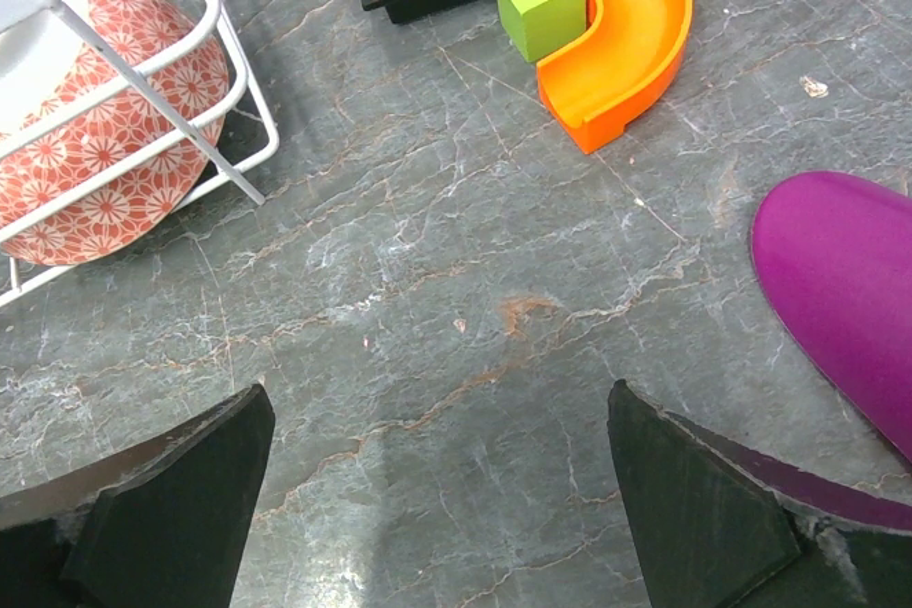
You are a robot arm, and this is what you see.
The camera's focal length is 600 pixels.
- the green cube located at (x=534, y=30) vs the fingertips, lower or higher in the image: Higher.
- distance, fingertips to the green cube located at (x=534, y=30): 147 millimetres.
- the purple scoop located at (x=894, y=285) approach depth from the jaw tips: 22 millimetres.
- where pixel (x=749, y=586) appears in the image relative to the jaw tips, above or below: Below.
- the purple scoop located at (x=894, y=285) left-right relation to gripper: Right.
